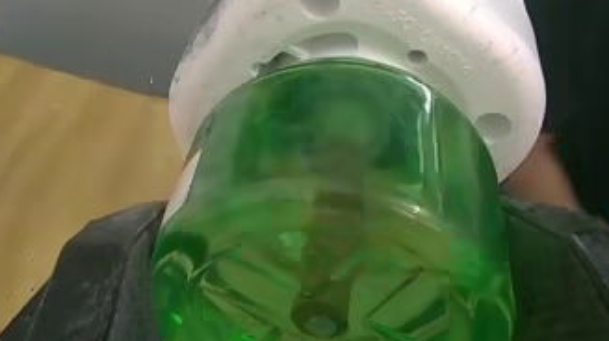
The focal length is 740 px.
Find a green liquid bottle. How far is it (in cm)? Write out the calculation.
Pixel: (331, 278)
Edge pixels: (158, 241), (505, 241)
Apparent size = 505 - 158 = 347 px
Real size ~ 3.8 cm
Depth = focal length * real size / apparent size = 740 * 3.8 / 347 = 8.1 cm
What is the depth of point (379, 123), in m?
0.079
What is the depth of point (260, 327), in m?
0.082
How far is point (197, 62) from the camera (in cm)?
9.7
